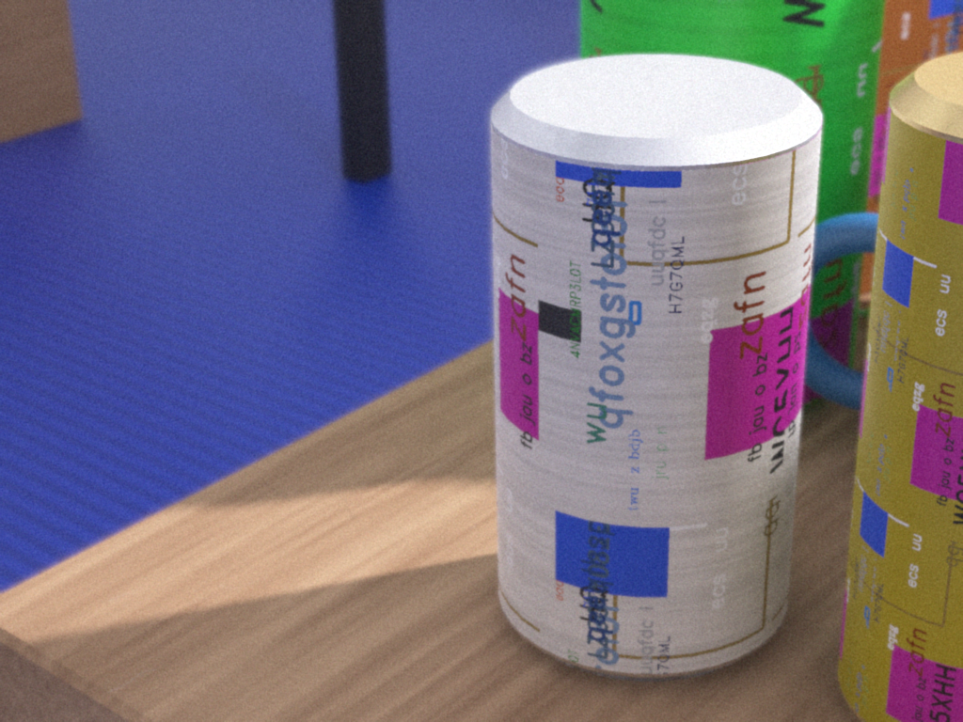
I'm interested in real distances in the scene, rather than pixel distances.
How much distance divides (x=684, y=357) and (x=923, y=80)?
68mm

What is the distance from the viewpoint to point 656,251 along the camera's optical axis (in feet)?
1.019

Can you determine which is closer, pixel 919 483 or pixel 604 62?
pixel 919 483

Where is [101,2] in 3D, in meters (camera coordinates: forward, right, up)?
(3.794, -0.868, 0.819)

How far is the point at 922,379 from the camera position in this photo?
0.298 metres

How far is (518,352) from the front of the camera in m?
0.337

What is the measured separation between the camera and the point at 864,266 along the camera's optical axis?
538mm

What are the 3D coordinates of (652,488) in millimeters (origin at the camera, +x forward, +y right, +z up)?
(333, 34, -25)

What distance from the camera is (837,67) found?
0.422m

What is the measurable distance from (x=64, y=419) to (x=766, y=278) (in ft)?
5.558

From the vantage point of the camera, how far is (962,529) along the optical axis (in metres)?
0.304

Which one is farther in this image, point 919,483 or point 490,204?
point 490,204

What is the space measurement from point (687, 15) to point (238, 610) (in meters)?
0.181

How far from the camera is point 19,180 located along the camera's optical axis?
8.827ft

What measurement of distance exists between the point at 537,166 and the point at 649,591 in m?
0.092

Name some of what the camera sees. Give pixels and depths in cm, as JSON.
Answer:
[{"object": "can", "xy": [650, 356], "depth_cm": 32.0}]

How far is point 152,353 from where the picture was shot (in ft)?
6.830

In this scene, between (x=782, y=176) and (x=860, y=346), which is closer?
(x=782, y=176)
